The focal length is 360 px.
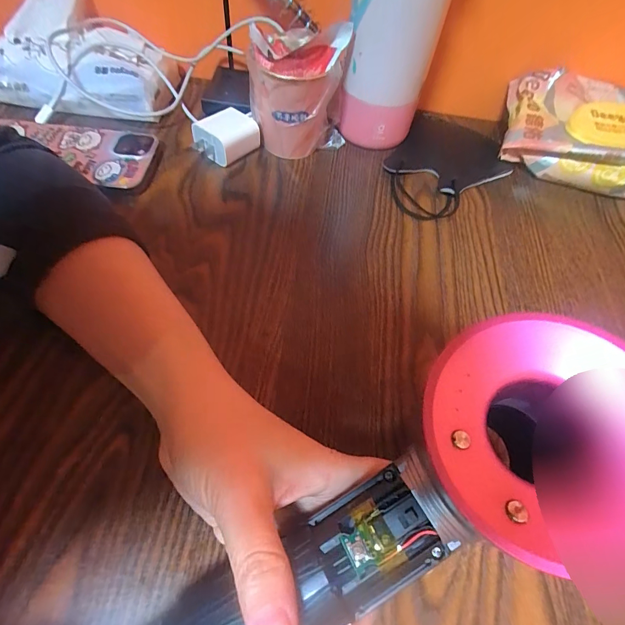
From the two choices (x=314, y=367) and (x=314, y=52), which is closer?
(x=314, y=367)

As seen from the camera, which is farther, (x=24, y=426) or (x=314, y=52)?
(x=314, y=52)

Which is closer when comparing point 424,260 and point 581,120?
point 424,260

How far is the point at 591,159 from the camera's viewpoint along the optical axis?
12.17 inches

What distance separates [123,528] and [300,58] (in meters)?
0.325

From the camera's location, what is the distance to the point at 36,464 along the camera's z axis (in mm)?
185

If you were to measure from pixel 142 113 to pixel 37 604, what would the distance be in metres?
0.338

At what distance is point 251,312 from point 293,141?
0.567 feet

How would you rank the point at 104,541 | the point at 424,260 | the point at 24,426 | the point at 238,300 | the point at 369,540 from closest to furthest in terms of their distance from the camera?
1. the point at 369,540
2. the point at 104,541
3. the point at 24,426
4. the point at 238,300
5. the point at 424,260

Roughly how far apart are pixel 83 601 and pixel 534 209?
0.403 m

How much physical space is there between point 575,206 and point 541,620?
1.026 ft

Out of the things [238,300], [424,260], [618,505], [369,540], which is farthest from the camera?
[424,260]

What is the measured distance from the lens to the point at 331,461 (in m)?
0.154

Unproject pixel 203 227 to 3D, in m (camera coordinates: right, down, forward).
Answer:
(-0.086, -0.067, 0.288)

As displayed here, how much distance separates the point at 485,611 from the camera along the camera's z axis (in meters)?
0.169

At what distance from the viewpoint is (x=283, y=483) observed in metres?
0.145

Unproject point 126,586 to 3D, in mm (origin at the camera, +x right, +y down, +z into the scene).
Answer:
(-84, 124, 165)

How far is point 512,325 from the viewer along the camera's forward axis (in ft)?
0.416

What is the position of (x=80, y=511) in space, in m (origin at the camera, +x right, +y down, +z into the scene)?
(-0.113, 0.097, 0.178)

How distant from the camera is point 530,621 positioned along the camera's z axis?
16.9 centimetres

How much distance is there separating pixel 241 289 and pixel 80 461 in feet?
0.442

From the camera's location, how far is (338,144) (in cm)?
33.7

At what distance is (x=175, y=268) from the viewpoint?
0.259 meters
